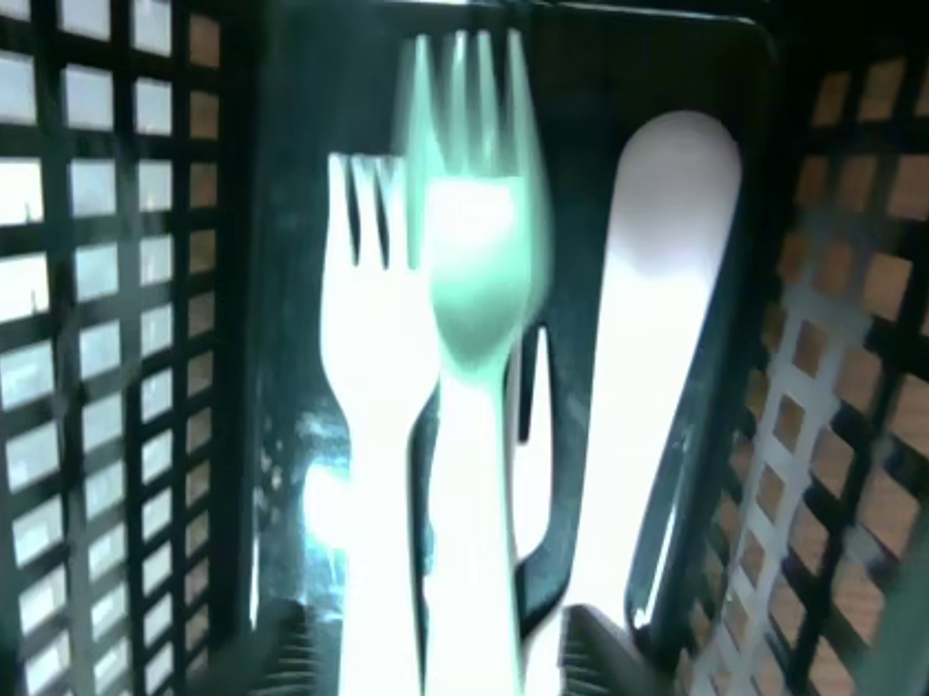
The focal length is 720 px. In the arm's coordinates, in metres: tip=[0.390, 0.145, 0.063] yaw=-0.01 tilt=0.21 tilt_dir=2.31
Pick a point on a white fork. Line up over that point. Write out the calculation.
White fork: pixel (377, 319)
Where the gripper would land: (476, 474)
Error right in the image ≈ -0.022 m
Error up in the image ≈ 0.034 m
Image right, in the arm's axes = (cos(yaw), sin(yaw)) = (cos(-0.01), sin(-0.01)) = (1.000, -0.010)
Image up, in the arm's axes = (-sin(yaw), cos(yaw)) = (0.010, 1.000)
Move = error right · image right + error up · image up = -0.022 · (1.000, -0.010) + 0.034 · (0.010, 1.000) = (-0.022, 0.034) m
Goal = tip + move = (0.390, 0.145) + (-0.022, 0.034) = (0.368, 0.179) m
Length of the move = √((-0.022)² + 0.034²) = 0.040 m
Already lined up (within 0.02 m)? 0.040 ≥ 0.02, so no
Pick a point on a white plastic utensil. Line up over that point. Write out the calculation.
White plastic utensil: pixel (474, 153)
Where the gripper would land: (476, 474)
Error right in the image ≈ -0.003 m
Error up in the image ≈ 0.067 m
Image right, in the arm's axes = (cos(yaw), sin(yaw)) = (cos(-0.01), sin(-0.01)) = (1.000, -0.010)
Image up, in the arm's axes = (-sin(yaw), cos(yaw)) = (0.010, 1.000)
Move = error right · image right + error up · image up = -0.003 · (1.000, -0.010) + 0.067 · (0.010, 1.000) = (-0.002, 0.067) m
Goal = tip + move = (0.390, 0.145) + (-0.002, 0.067) = (0.388, 0.212) m
Length of the move = √((-0.002)² + 0.067²) = 0.067 m
Already lined up (within 0.02 m)? 0.067 ≥ 0.02, so no
